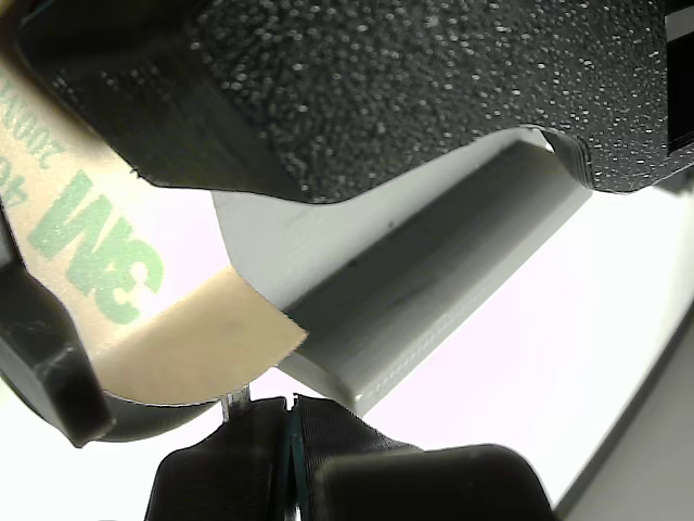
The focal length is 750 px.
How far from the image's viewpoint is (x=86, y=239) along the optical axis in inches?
3.50

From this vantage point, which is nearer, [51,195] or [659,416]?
[51,195]

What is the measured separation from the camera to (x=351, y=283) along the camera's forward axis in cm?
13.5

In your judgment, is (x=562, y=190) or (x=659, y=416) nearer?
(x=562, y=190)

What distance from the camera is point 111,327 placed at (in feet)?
0.316

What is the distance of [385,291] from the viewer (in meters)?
0.133

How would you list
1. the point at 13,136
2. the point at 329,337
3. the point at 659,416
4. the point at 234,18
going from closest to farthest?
the point at 234,18
the point at 13,136
the point at 329,337
the point at 659,416

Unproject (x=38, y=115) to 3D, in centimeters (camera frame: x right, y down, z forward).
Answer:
(-3.7, -1.9, 7.6)

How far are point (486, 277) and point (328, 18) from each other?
0.090 m

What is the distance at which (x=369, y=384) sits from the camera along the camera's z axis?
0.389ft

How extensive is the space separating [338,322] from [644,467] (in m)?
0.704

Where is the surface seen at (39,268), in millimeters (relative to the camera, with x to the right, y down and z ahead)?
(-39, -1, 84)

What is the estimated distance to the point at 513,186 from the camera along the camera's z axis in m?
0.159

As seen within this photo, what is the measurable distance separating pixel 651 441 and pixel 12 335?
784 mm

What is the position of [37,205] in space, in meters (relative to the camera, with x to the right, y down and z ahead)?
(-0.038, -0.009, 0.081)

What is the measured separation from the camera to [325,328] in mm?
126

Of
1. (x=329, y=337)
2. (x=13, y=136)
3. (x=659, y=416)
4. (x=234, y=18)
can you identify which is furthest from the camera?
(x=659, y=416)

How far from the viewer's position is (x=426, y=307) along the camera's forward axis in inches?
5.16

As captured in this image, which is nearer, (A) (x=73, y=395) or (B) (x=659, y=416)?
(A) (x=73, y=395)

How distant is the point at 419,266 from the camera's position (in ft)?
0.455
